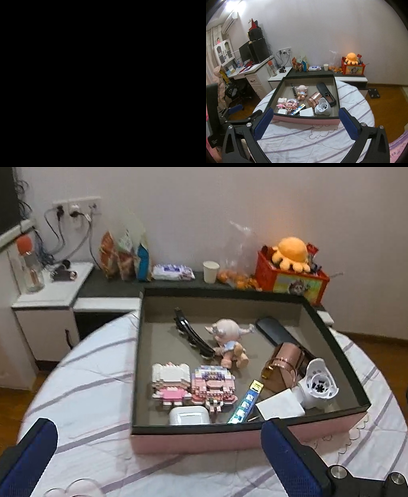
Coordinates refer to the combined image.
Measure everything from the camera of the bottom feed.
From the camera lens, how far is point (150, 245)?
1.13 meters

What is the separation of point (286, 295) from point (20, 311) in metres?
1.02

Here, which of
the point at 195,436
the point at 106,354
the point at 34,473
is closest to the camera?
the point at 34,473

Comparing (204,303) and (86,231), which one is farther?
(86,231)

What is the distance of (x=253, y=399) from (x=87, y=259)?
1165mm

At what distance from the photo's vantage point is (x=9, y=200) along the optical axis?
0.72 m

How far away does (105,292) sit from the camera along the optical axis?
1.01 m

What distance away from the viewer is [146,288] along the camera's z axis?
1.187ft

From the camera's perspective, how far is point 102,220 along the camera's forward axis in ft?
3.34

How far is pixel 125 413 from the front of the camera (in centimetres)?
25.9

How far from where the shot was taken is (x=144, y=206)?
1.01m

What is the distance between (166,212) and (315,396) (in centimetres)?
103.7

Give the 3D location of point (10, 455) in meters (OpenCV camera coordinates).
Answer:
(-0.067, 0.045, 0.060)

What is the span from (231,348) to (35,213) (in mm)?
1218

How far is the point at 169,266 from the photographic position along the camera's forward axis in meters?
1.18

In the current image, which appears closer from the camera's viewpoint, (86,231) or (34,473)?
(34,473)

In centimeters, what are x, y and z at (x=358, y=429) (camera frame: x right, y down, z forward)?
(22.4, 12.8, 27.9)
